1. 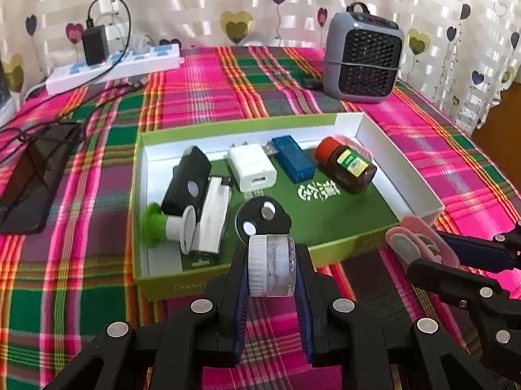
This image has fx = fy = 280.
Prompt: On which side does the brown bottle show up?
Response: right

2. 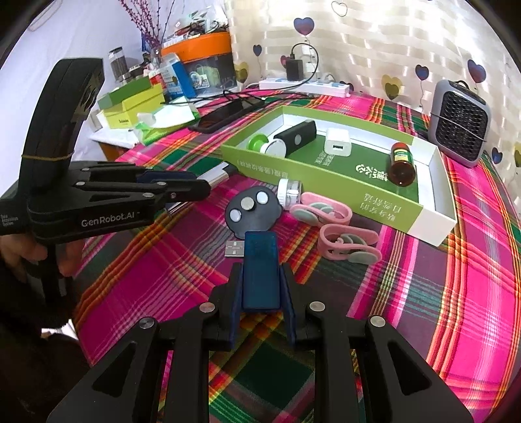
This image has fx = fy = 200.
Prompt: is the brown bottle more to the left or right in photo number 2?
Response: right

